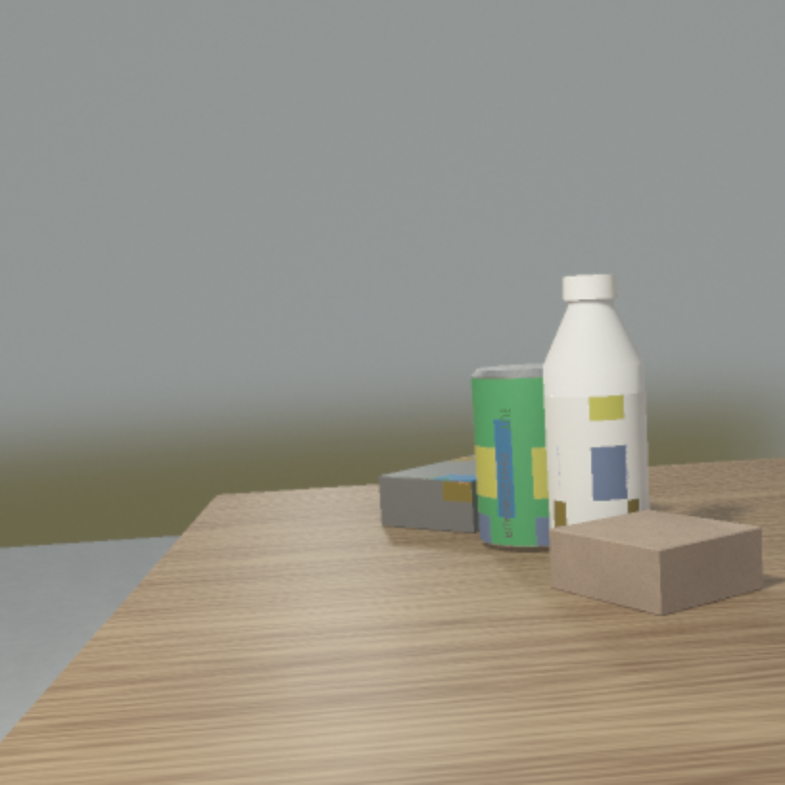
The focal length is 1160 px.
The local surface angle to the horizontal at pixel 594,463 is 90°.
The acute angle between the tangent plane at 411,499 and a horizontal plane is 90°.
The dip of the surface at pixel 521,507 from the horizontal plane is 90°.
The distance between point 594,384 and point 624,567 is 11.6 centimeters.
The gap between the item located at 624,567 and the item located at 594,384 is 0.4 centimeters.
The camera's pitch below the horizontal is 4°.
